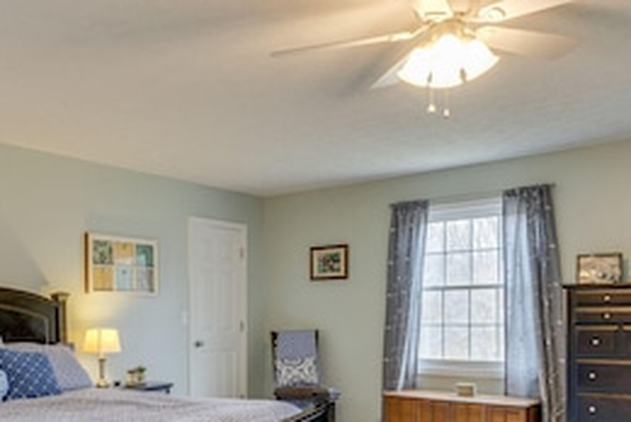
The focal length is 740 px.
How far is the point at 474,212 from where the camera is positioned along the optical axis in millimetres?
6685

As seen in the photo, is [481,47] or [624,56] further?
[624,56]

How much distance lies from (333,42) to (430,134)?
2.21 metres

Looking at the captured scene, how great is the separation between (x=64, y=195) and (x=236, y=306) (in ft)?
7.90

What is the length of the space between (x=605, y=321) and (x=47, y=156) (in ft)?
13.4

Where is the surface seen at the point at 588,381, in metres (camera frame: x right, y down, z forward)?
(1.86, 1.22, 5.58)

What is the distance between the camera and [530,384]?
6.18 metres

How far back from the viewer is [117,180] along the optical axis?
19.6 ft

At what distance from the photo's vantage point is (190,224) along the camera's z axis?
22.1 feet

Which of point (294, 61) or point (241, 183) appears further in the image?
point (241, 183)

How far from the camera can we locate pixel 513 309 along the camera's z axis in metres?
6.31

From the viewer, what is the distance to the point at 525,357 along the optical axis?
20.4ft

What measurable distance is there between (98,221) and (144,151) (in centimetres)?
71

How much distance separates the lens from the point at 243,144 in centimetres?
543

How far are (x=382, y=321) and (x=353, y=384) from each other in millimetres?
676

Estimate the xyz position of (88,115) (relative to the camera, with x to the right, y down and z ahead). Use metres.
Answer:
(-1.38, -0.59, 4.46)

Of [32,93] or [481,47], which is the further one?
[32,93]

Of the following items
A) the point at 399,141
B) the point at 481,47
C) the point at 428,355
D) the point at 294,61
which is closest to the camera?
the point at 481,47

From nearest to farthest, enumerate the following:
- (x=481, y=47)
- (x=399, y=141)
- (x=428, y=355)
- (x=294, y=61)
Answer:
(x=481, y=47) → (x=294, y=61) → (x=399, y=141) → (x=428, y=355)

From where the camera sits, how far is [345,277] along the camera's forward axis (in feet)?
23.7

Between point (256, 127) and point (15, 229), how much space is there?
1.82 metres

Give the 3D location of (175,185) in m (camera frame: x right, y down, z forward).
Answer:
(-1.25, -0.23, 6.62)

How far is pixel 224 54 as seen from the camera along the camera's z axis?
3629 millimetres
